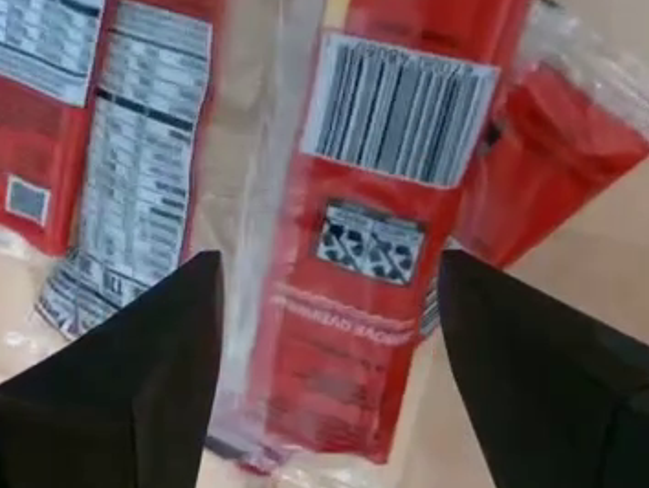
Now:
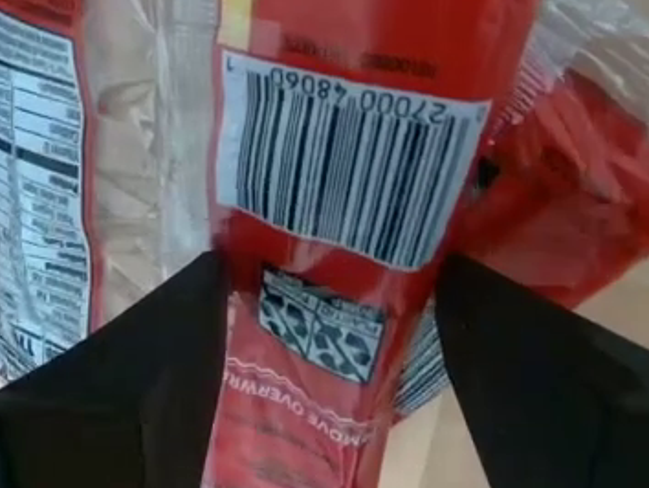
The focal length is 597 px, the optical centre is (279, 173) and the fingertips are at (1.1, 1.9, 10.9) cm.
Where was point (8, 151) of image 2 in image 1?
[141, 112]
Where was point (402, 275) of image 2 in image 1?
[438, 193]
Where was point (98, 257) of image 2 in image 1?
[194, 201]
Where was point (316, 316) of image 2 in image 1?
[372, 234]
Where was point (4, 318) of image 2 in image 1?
[98, 265]
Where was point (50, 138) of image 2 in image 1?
[177, 101]
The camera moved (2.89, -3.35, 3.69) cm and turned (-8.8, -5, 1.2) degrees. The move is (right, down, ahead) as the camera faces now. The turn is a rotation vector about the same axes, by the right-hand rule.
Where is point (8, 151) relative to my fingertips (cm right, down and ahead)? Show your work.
In image 1: (141, 112)
Lens distortion: small
With the camera's turn undone = (141, 112) rotated by (8.8, 5, -1.2) degrees = (190, 21)
Parallax in x = 190 - 8 = 182 px
Pixels from centre = 190 - 279 = -89 px
Depth = (focal length × move right - pixels from centre × move ahead) / parallax = (597 × 2.89 - (-89) × 3.69) / 182 = (1725.33 - (-328.41)) / 182 = 2053.74 / 182 = 11.3 cm
Right of the camera = (x - centre x) × depth / focal length = (8 - 279) × 11.3 / 597 = -5.1 cm
Down from the camera = (y - centre y) × depth / focal length = (151 - 173) × 11.3 / 597 = -0.4 cm
From the fingertips = (right, down, depth) - fingertips = (-5.1, -0.4, 11.3) - (1.1, 1.9, 10.9) = (-6.2, -2.3, 0.4) cm
Is that point where the fingertips would close? no
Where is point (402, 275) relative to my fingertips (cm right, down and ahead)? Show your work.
In image 1: (438, 193)
Lens distortion: small
With the camera's turn undone = (438, 193) rotated by (8.8, 5, -1.2) degrees = (496, 96)
Parallax in y = 96 - 275 = -179 px
Pixels from centre = 96 - 173 = -77 px
Depth = (focal length × move down - pixels from centre × move ahead) / parallax = (597 × (-3.35) - (-77) × 3.69) / (-179) = (-1999.95 - (-284.13)) / (-179) = -1715.82 / (-179) = 9.6 cm
Right of the camera = (x - centre x) × depth / focal length = (402 - 279) × 9.6 / 597 = 2.0 cm
Down from the camera = (y - centre y) × depth / focal length = (275 - 173) × 9.6 / 597 = 1.6 cm
From the fingertips = (right, down, depth) - fingertips = (2.0, 1.6, 9.6) - (1.1, 1.9, 10.9) = (0.9, -0.3, -1.3) cm
Is that point where the fingertips would close? yes
